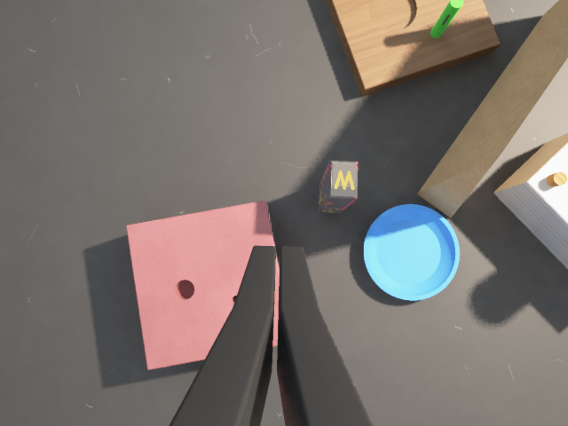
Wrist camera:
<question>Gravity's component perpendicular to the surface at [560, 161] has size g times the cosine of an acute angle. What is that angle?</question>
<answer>0°</answer>
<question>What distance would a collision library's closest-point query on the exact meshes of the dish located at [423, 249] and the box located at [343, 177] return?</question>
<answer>18 mm</answer>
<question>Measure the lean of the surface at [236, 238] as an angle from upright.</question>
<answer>90°</answer>
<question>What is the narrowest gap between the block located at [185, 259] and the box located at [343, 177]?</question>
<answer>28 mm</answer>
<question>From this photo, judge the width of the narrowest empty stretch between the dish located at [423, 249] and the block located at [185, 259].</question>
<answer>48 mm</answer>
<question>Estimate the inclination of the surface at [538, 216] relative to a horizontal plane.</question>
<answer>90°</answer>
